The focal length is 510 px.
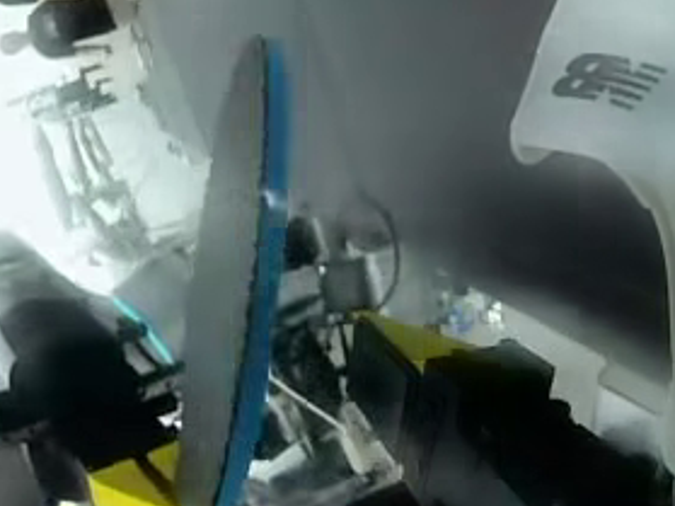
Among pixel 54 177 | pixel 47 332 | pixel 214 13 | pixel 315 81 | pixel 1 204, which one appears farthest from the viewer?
pixel 1 204

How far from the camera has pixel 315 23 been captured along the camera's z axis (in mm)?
522

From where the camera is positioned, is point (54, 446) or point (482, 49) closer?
point (54, 446)

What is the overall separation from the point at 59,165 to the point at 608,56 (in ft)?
5.428

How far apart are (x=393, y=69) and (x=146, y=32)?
1.949 metres

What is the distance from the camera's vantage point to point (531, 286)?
0.386 meters

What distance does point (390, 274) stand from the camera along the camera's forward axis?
0.644 m

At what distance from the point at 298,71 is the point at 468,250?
33.7cm

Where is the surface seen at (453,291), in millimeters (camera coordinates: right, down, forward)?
(118, 42, 509)

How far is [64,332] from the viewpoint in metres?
0.247

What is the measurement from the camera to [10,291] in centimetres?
28.0

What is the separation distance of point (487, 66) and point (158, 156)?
401.7 centimetres

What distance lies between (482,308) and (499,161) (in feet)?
0.521

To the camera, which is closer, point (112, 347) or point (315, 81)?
point (112, 347)

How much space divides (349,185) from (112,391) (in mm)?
470

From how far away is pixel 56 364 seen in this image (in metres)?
0.225

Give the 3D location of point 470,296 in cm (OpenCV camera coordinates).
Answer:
(12.9, 4.5, 48.1)

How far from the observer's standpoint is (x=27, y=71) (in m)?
3.642

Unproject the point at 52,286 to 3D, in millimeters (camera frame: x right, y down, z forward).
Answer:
(-184, 29, 299)

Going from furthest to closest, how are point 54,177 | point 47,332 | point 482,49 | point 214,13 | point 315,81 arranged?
1. point 54,177
2. point 214,13
3. point 315,81
4. point 482,49
5. point 47,332

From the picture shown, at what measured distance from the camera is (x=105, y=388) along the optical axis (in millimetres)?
227

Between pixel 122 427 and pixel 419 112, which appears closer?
pixel 122 427

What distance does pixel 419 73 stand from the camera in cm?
40.1
